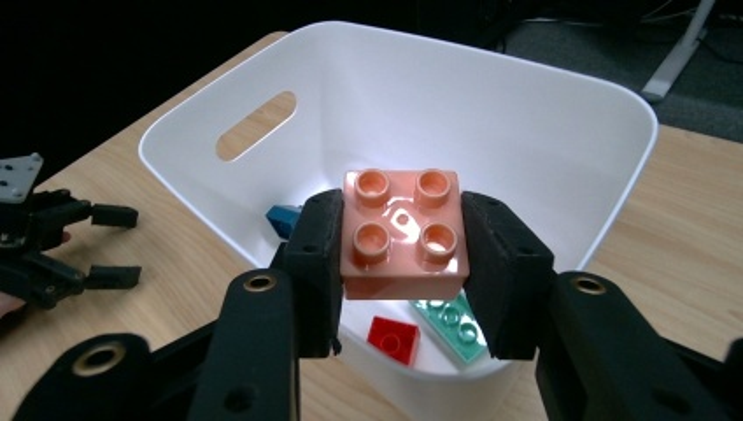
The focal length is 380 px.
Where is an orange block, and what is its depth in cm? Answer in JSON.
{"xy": [403, 242], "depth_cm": 9.9}
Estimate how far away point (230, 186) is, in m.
0.312
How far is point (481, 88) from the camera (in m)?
0.247
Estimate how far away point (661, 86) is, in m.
1.242
